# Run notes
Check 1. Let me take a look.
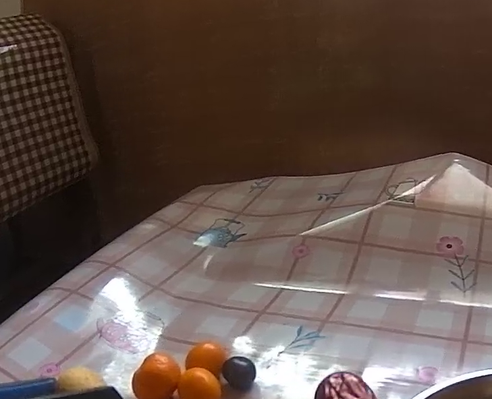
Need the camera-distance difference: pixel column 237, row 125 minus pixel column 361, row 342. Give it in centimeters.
About 73.9 cm.
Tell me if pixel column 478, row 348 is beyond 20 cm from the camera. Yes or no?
Yes.
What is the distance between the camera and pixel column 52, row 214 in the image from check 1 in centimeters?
About 129.7 cm.
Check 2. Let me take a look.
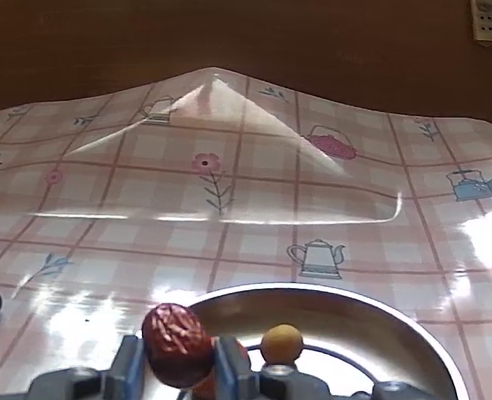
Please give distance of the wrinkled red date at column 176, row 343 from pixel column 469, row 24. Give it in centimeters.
About 100.2 cm.
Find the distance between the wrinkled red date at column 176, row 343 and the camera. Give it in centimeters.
About 13.1 cm.
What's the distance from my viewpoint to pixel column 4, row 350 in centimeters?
About 30.2 cm.
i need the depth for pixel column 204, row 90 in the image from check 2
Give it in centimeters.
About 57.8 cm.
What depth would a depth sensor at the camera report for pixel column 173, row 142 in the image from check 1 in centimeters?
About 118.3 cm.
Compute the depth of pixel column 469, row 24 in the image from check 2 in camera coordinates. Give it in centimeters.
About 93.0 cm.
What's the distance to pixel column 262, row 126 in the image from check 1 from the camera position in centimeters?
About 109.3 cm.
